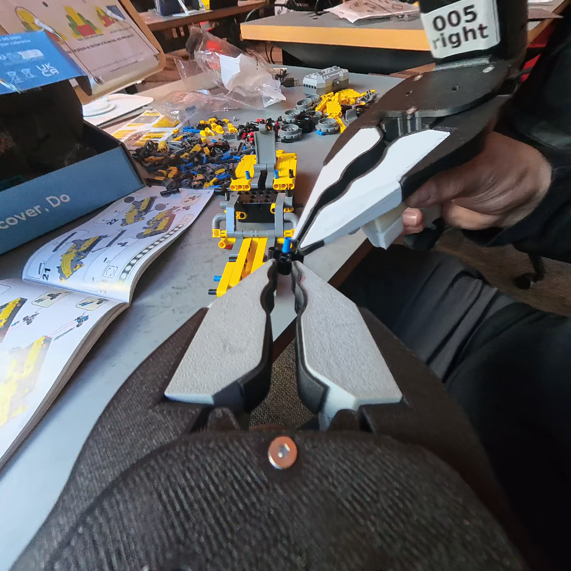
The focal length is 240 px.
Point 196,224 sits 27.8cm from the camera.
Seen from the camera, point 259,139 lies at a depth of 27.4cm.
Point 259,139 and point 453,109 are 19.9cm apart.
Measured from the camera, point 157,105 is 44.8cm away.
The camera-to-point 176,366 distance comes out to 7.2cm.
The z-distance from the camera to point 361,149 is 15.9cm.
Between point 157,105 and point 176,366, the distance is 56.2cm.
